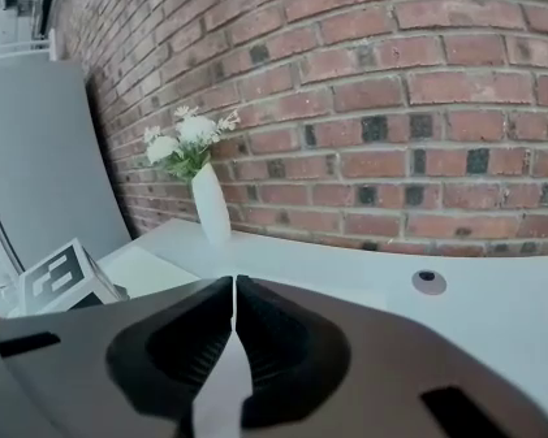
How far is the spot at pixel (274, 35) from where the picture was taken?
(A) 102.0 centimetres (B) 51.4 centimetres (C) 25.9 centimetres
C

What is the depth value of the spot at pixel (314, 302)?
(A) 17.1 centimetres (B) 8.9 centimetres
B

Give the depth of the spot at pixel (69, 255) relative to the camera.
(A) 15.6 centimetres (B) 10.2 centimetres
B

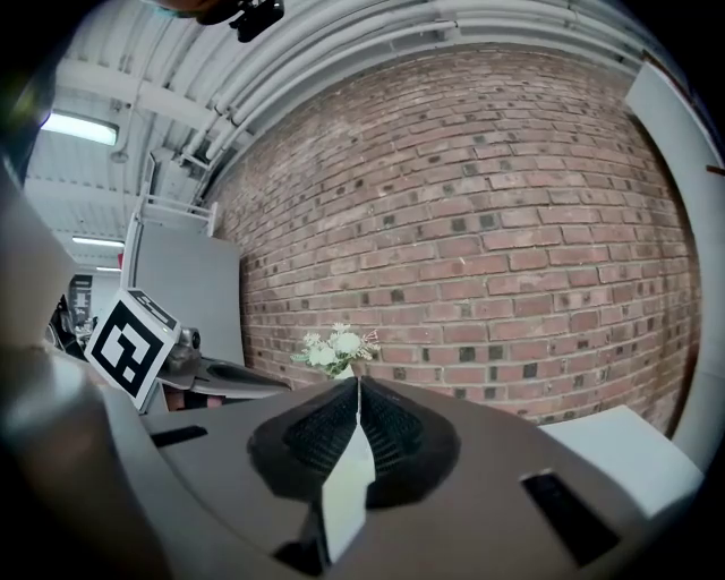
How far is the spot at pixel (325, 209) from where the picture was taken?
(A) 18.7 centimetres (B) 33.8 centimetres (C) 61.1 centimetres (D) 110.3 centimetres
C

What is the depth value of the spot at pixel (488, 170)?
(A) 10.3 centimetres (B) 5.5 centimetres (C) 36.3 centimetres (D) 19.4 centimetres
C

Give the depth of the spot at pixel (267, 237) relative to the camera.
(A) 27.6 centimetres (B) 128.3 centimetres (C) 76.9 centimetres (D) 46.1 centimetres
C

